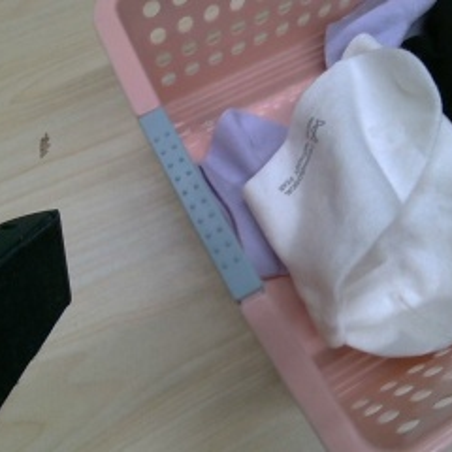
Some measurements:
### If a strip of tape covers one side edge of the picture far enough to hide the grey handle seen at (200, 202) but not the white sock seen at (381, 213), which edge is it on: right or left?
Left

### To push the white sock seen at (381, 213) closer to the grey handle seen at (200, 202), which way in the camera image should the gripper shove it, left or right?
Left

